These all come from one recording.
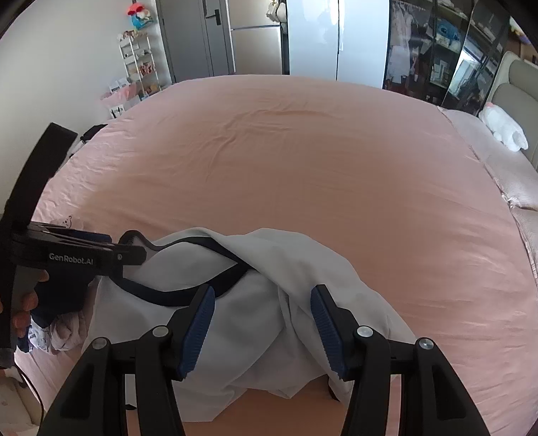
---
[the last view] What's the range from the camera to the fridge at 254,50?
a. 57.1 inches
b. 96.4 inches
a.
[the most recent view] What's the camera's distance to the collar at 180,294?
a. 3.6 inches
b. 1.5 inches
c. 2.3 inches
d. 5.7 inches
d.
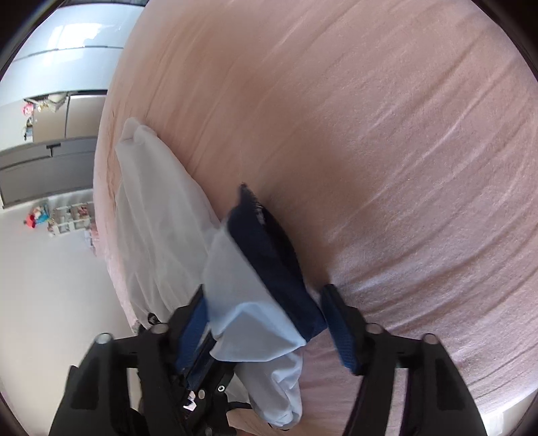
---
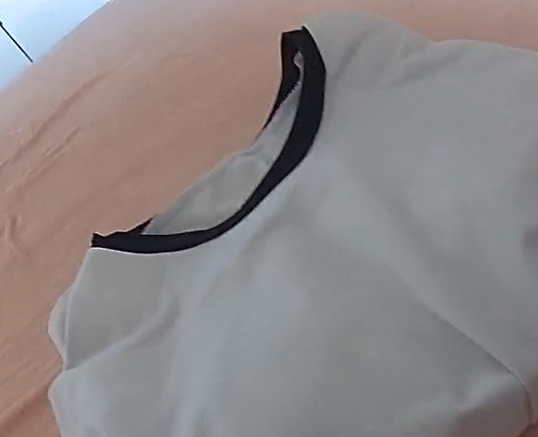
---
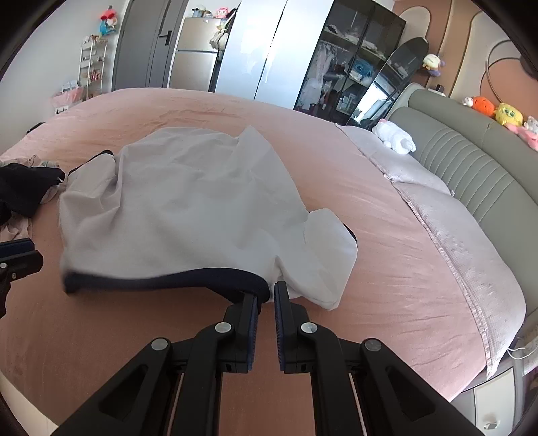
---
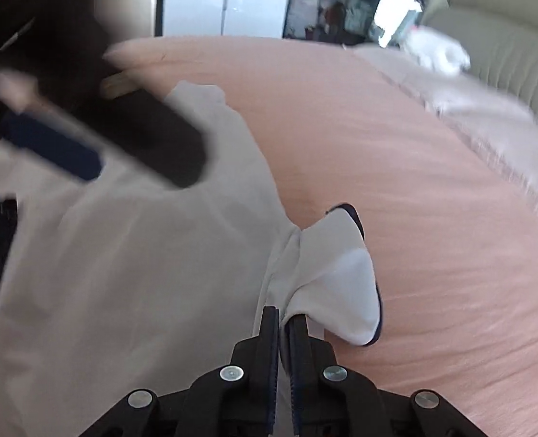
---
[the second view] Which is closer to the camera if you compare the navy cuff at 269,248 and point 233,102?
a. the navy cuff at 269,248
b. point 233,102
a.
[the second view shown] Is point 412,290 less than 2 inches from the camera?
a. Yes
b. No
b.
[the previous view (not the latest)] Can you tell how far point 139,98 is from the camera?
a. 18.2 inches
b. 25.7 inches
b.
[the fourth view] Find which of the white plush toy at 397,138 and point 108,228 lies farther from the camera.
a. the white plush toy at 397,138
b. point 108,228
a.
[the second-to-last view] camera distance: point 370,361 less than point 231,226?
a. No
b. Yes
b.
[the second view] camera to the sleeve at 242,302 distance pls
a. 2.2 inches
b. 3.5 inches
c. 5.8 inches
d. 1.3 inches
b.
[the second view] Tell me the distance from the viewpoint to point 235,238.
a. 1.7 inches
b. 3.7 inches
b.
